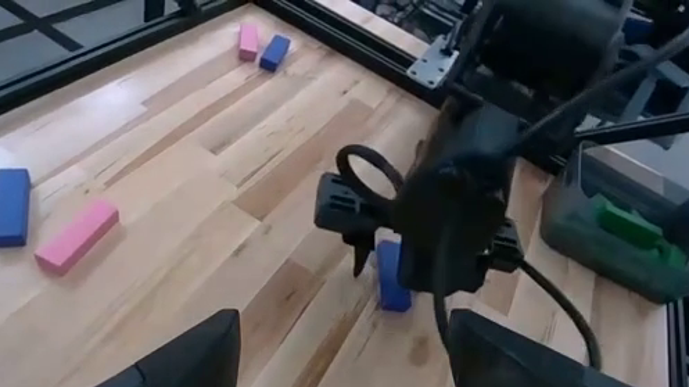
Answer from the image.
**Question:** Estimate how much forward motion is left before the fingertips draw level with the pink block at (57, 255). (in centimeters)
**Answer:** Roughly 24 centimeters

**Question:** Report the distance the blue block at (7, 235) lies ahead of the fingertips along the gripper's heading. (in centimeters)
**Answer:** Roughly 24 centimeters

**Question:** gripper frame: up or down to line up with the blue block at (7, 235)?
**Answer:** Down

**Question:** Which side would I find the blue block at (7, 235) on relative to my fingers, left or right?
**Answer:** Left

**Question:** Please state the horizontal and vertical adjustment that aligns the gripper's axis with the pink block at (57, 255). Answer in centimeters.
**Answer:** 21 centimeters to the left and 7 centimeters down

